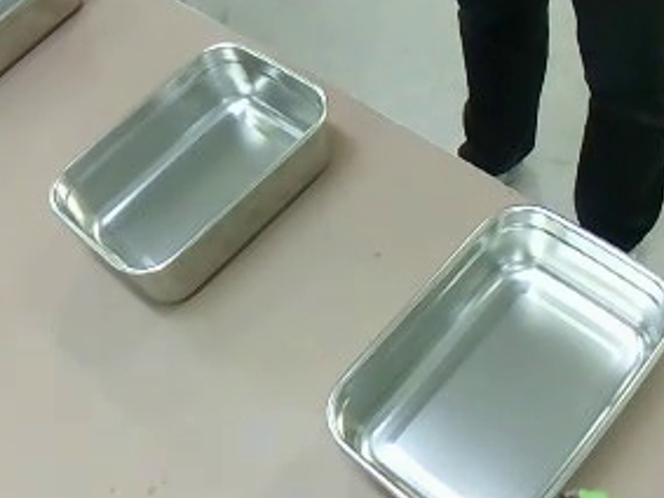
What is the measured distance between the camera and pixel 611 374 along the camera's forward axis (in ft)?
1.588

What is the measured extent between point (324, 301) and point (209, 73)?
0.662 feet

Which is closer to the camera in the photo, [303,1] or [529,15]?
[529,15]

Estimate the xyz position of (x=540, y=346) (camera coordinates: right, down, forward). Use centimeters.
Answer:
(12.8, 5.8, 50.3)

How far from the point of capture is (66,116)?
2.249 ft

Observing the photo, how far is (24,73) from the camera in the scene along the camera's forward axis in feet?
2.385

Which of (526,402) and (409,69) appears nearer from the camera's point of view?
(526,402)

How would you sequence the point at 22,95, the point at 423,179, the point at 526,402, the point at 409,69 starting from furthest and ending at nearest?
1. the point at 409,69
2. the point at 22,95
3. the point at 423,179
4. the point at 526,402

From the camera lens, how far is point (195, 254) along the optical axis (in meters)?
0.534

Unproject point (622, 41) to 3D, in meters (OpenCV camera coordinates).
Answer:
(0.387, -0.277, 1.058)

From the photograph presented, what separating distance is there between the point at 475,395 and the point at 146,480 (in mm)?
206

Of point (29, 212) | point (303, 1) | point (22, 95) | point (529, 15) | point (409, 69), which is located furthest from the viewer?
point (303, 1)

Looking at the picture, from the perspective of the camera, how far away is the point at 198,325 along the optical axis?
21.66 inches

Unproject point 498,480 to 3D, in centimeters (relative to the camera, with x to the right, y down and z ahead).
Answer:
(9.6, 13.0, 46.2)

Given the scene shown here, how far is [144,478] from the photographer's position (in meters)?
0.497

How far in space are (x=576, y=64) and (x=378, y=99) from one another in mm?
452

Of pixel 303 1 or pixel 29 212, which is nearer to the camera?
pixel 29 212

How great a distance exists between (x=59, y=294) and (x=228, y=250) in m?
0.132

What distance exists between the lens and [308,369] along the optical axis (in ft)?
1.705

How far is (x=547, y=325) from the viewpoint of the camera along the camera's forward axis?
509 millimetres

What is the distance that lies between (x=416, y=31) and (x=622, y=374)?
159.8 centimetres

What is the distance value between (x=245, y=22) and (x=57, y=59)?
4.677 ft

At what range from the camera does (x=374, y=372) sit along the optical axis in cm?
46.8
